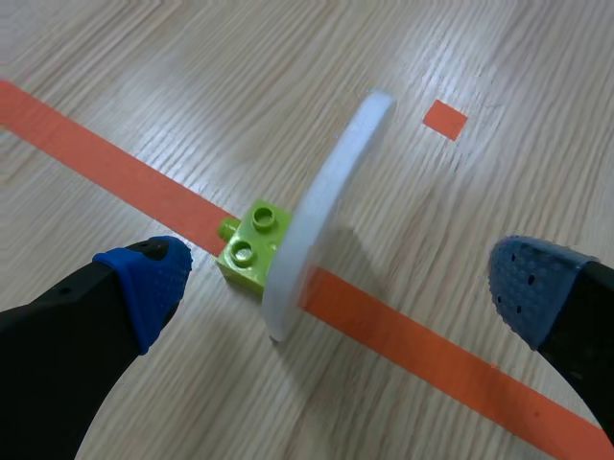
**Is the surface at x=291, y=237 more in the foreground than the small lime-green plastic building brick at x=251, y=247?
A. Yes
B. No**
A

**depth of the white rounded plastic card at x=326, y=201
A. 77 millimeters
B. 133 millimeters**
A

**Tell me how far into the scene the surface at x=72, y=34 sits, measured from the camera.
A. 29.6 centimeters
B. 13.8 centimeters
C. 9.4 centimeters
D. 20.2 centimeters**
D

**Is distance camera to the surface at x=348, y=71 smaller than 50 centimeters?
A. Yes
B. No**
A

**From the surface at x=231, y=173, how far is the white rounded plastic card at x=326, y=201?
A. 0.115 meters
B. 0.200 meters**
A

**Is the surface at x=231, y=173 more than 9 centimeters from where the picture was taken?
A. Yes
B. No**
A

